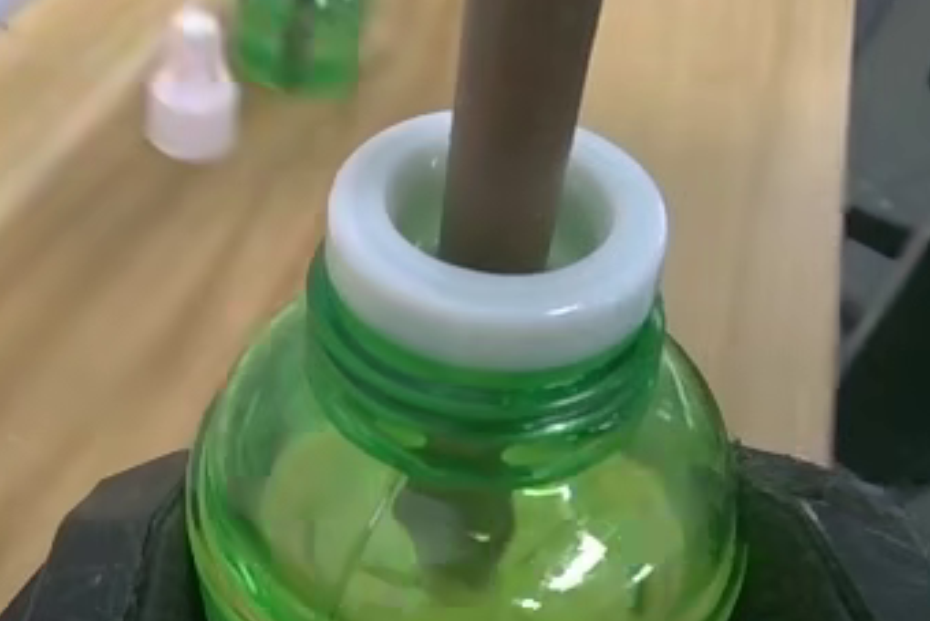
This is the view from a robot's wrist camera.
Actual length of the small white cap, please. I need it in millimetres.
around 46 mm
Estimate the small white cap's real width, not how big it looks in the image. I need it in millimetres.
around 25 mm
What is the direct line distance between the small white cap and the green liquid bottle in millimetres?
around 270 mm
So how far away from us is the brown wick in this picture in millimetres?
around 59 mm
i need the depth for the green liquid bottle
I need it in millimetres.
around 72 mm
